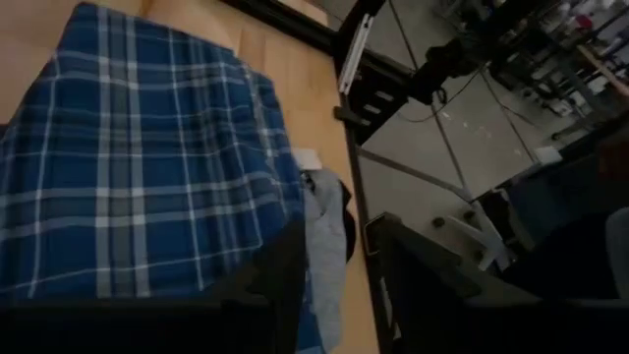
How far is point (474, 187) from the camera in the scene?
2.583 metres

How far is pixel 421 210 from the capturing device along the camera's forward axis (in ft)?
6.609

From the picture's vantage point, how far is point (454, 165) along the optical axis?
2.614 m

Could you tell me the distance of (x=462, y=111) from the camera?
342.1 cm

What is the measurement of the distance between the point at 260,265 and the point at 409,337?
0.143 feet

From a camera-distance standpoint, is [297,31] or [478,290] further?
[297,31]

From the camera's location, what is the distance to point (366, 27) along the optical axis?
0.608m

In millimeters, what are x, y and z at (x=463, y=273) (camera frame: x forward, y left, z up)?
(67, -31, -20)

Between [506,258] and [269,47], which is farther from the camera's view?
[506,258]

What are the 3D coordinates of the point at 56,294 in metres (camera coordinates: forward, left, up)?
(0.157, 0.130, -0.057)

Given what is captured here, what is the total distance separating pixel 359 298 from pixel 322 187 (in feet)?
0.522

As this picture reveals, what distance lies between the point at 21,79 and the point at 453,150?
2869 millimetres

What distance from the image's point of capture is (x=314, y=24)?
2.164ft

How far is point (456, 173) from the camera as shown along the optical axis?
100.63 inches

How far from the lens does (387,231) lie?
0.097 metres

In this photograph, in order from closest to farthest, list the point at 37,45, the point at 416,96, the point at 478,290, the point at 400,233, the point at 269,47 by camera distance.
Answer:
the point at 478,290 → the point at 400,233 → the point at 37,45 → the point at 269,47 → the point at 416,96
